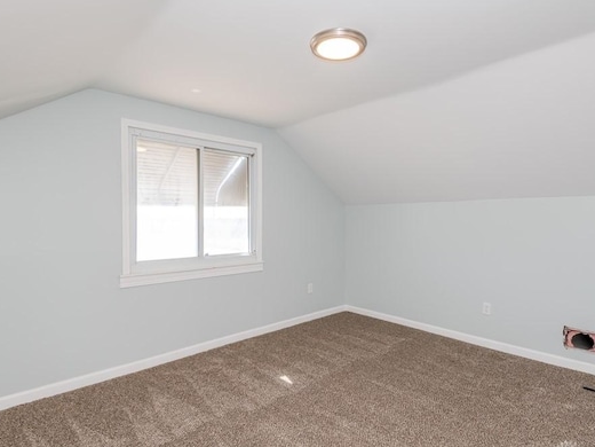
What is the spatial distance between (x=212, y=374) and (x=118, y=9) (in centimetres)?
251

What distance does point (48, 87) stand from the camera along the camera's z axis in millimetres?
2213

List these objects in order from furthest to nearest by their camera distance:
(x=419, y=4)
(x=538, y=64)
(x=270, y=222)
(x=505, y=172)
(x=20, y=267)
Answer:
(x=270, y=222), (x=505, y=172), (x=20, y=267), (x=538, y=64), (x=419, y=4)

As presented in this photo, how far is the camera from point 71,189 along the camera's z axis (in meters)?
2.74

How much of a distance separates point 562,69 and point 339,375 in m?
2.56

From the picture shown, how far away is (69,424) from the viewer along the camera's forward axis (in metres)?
2.26

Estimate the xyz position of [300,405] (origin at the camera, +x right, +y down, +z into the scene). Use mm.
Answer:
(24, 1217, 2436)

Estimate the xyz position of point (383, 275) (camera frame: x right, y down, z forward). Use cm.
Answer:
(106, 64, 440)

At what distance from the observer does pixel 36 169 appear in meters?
2.59

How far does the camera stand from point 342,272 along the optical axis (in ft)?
15.8

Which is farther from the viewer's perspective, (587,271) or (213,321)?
(213,321)

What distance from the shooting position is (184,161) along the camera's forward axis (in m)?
3.45

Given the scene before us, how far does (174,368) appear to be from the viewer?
3065mm

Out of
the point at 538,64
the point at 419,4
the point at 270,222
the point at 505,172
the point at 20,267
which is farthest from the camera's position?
the point at 270,222

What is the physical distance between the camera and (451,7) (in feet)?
5.43

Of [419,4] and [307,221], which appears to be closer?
[419,4]

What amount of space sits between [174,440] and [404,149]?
2.87m

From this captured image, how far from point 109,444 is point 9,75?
6.35 feet

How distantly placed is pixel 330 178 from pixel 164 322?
2.42 metres

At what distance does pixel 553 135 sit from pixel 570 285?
4.26 feet

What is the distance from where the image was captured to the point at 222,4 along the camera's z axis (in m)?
1.66

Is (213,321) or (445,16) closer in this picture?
(445,16)

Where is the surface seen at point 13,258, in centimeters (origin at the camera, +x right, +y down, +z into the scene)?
(-189, 23, 251)
